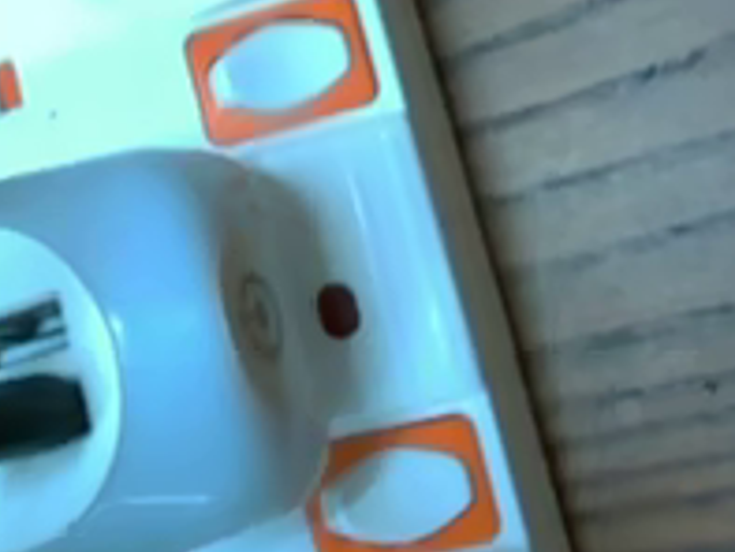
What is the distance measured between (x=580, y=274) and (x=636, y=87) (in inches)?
0.95

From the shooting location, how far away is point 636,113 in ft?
0.536

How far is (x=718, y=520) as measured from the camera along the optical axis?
0.530 feet

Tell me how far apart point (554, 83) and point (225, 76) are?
0.042 metres

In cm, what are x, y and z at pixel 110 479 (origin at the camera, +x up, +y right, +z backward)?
(-2.1, -2.7, -12.4)

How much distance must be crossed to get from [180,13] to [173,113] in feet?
0.042

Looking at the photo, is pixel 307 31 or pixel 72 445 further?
pixel 307 31

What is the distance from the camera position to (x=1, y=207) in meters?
0.131

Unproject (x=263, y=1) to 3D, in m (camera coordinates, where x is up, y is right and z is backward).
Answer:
(0.034, -0.013, -0.154)

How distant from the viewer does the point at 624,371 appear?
16.5 cm

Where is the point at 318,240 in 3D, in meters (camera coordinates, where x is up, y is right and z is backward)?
(0.004, -0.007, -0.152)

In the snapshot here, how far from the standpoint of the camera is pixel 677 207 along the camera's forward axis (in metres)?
0.162

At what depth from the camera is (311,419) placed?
140mm

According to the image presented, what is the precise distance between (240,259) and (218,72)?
0.112 ft

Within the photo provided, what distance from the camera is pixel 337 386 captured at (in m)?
0.151

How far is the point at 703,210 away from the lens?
16.1cm

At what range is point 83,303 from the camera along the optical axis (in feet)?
0.407

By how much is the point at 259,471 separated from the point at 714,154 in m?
0.071

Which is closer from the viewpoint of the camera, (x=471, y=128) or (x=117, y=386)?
(x=117, y=386)
